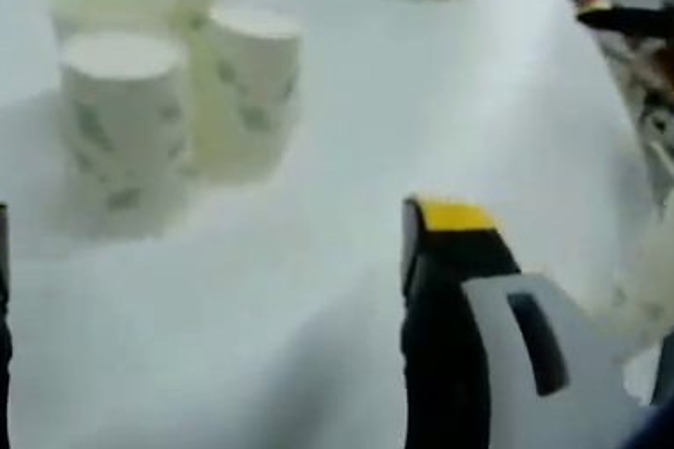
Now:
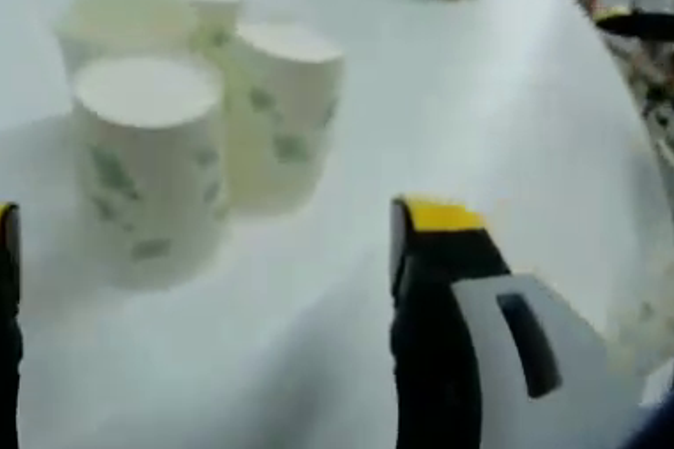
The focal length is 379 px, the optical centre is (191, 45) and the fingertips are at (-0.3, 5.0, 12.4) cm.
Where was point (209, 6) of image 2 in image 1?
out of view
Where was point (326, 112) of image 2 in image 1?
[286, 86]
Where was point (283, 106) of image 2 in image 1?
[247, 80]
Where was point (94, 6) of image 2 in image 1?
out of view
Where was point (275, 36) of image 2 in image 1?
[245, 17]
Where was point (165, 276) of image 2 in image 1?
[137, 231]
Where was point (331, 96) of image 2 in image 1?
[290, 71]
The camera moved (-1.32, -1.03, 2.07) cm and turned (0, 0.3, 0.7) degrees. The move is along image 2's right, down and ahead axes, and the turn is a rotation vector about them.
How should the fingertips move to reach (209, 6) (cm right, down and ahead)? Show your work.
Same point in image 1: out of view, so can't triangulate
Depth ≈ 20.8 cm
Right of the camera = (x - centre x) * depth / focal length = (209 - 191) * 20.8 / 379 = 1.0 cm
Down from the camera = (y - centre y) * depth / focal length = (6 - 45) * 20.8 / 379 = -2.1 cm
Offset = (right, down, depth) - fingertips = (1.0, -2.1, 20.8) - (-0.3, 5.0, 12.4) = (1.3, -7.1, 8.4) cm
Would closing now pinch that exact spot? no
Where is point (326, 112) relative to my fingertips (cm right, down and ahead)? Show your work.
Same point in image 1: (286, 86)
Lens distortion: too large to triangulate
Depth ≈ 16.3 cm
Right of the camera ≈ 6.1 cm
Down from the camera ≈ 3.0 cm
Offset = (right, down, depth) - fingertips = (6.1, 3.0, 16.3) - (-0.3, 5.0, 12.4) = (6.4, -2.0, 3.9) cm
Would closing now pinch that exact spot? no
